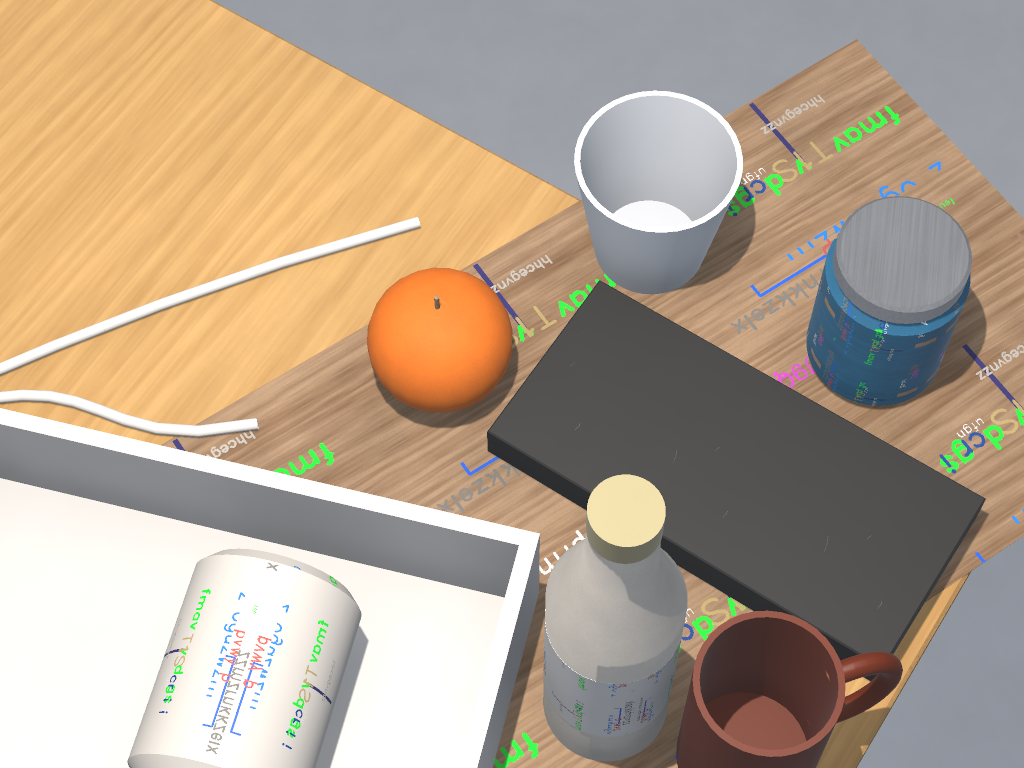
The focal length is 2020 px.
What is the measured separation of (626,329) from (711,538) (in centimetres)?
12.2

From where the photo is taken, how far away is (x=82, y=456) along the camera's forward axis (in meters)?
0.970

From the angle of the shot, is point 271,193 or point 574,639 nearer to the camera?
point 574,639

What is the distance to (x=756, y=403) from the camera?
3.340ft

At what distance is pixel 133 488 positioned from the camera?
99.0 centimetres

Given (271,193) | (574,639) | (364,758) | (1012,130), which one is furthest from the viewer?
(1012,130)

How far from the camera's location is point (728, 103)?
219.4 cm

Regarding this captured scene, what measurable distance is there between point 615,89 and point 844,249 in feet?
4.139

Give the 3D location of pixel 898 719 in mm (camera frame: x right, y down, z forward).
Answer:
(360, 312, 1879)

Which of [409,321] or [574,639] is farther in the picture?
[409,321]

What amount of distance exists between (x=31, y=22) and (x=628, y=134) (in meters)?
0.362

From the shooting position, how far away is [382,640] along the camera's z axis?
98.5 centimetres

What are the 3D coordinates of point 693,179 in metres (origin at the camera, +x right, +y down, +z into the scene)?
(0.096, -0.108, 1.069)

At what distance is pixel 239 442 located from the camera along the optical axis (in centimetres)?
103.7

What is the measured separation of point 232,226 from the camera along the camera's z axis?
1.096 meters

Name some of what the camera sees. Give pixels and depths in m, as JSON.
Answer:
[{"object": "cup", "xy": [655, 185], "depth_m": 1.087}, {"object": "mug", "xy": [773, 694], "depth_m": 0.962}]

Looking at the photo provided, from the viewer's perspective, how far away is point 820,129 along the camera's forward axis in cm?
112.2

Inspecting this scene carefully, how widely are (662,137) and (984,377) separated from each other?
0.209 m
